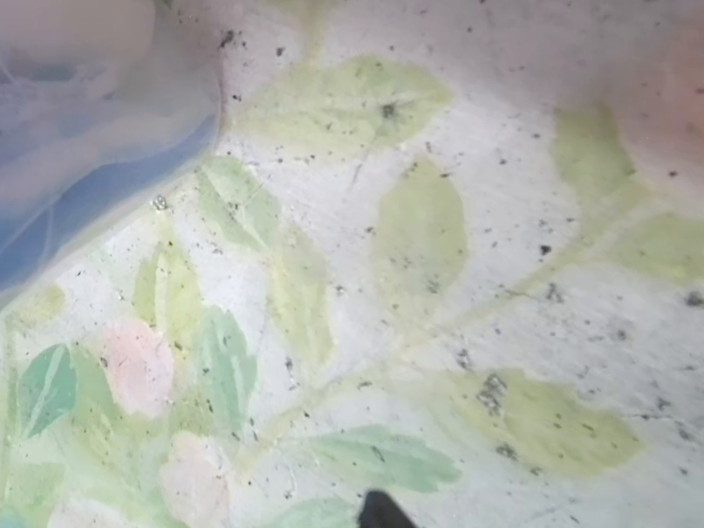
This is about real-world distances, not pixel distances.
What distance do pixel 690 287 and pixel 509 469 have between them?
71 millimetres

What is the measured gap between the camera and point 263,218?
19.8cm

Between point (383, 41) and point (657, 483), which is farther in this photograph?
point (657, 483)

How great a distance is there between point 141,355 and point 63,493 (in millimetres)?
89

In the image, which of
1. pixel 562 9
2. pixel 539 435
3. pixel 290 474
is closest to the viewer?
pixel 562 9

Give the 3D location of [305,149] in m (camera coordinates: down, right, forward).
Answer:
(-0.033, -0.015, 0.188)

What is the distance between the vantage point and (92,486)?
0.253 meters

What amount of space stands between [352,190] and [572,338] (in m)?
0.071

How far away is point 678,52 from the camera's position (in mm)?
169

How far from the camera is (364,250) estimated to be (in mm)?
197

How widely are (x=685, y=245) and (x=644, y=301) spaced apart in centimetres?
1.7

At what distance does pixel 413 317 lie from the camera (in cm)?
20.3

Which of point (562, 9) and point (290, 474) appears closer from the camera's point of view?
point (562, 9)

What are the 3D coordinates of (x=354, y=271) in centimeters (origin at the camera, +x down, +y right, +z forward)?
(0.2, -0.1, 20.0)

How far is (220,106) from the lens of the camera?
0.609 feet

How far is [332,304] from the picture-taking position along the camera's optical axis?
205mm

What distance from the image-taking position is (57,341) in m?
0.229

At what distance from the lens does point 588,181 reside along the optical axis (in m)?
0.182

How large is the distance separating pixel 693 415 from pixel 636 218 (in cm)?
5.4

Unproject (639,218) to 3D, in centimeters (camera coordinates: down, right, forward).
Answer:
(-1.3, 7.0, 18.4)

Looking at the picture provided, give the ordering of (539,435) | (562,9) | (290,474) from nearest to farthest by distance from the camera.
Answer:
(562,9), (539,435), (290,474)

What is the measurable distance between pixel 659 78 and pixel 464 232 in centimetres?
5.7

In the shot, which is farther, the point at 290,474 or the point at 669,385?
the point at 290,474
